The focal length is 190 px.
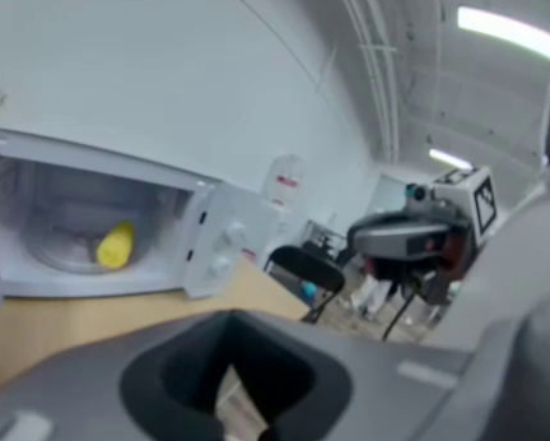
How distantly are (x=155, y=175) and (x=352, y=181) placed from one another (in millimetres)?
3893

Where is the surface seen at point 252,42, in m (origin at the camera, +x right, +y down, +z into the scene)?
(-0.082, -1.204, 1.022)

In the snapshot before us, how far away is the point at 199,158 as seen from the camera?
3.589ft

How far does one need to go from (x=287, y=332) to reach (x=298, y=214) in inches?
94.67

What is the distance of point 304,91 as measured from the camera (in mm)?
1639

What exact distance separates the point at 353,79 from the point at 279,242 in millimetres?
2449

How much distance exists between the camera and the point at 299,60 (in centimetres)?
142.9

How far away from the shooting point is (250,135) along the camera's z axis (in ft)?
4.418

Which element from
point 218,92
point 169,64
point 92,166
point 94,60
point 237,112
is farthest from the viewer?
point 237,112

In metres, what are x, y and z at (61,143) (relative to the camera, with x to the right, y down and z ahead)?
(-0.221, -0.085, 0.116)

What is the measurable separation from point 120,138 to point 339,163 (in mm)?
2824

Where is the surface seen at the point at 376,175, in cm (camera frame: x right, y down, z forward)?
(254.5, -108.9, 467.3)

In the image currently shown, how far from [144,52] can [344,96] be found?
2.409 m

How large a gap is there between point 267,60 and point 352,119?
1950 mm

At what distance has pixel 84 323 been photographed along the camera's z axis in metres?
0.173

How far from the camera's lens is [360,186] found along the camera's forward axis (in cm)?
434.0

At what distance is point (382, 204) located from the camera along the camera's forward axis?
4.618 m

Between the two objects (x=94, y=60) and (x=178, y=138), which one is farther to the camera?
(x=178, y=138)

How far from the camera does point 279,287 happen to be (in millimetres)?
580

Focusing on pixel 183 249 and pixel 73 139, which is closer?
pixel 73 139

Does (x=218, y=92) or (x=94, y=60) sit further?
(x=218, y=92)

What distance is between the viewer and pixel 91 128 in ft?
1.807

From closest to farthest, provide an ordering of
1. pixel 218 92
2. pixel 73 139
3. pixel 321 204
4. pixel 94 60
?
pixel 73 139 → pixel 94 60 → pixel 218 92 → pixel 321 204
